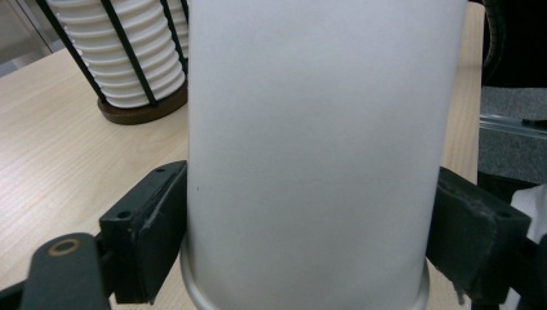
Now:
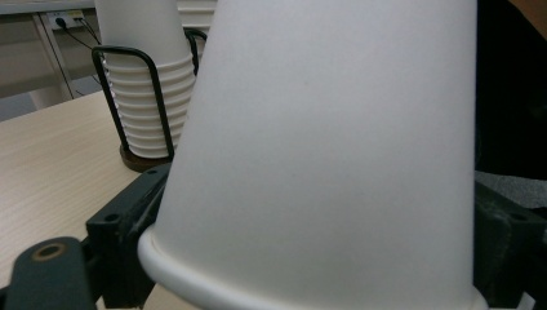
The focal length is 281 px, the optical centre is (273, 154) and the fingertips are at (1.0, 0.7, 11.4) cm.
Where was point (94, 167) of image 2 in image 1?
[75, 125]
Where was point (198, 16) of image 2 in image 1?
out of view
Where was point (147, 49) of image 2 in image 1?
out of view
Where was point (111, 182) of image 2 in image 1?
[95, 138]
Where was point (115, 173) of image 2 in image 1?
[98, 128]
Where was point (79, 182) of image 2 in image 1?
[60, 142]
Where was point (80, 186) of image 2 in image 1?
[62, 146]
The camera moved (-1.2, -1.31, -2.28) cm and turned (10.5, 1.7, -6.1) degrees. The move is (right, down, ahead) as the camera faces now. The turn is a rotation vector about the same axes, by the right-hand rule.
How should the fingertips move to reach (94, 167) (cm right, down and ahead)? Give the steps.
Match in image 1: (75, 125)
Lens distortion: small
Corrected for the turn = (75, 125) rotated by (-10.5, -1.7, 6.1) degrees = (66, 155)
Parallax in x = 66 - 94 = -28 px
Pixels from centre = 66 - 273 = -207 px
Depth = (focal length · move right - pixels from centre · move ahead) / parallax = (281 · (-1.2) - (-207) · (-2.28)) / (-28) = (-337.2 - 471.96) / (-28) = -809.16 / (-28) = 28.9 cm
Right of the camera ≈ -18.6 cm
Down from the camera ≈ 1.3 cm
From the fingertips = (right, down, depth) - fingertips = (-18.6, 1.3, 28.9) - (1.0, 0.7, 11.4) = (-19.6, 0.6, 17.5) cm
Between the fingers? no
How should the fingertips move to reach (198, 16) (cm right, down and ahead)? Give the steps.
Match in image 1: out of view, so can't triangulate
Estimated depth ≈ 27.8 cm
Right of the camera ≈ -7.6 cm
Down from the camera ≈ -13.8 cm
From the fingertips = (right, down, depth) - fingertips = (-7.6, -13.8, 27.8) - (1.0, 0.7, 11.4) = (-8.6, -14.5, 16.4) cm
Between the fingers? no
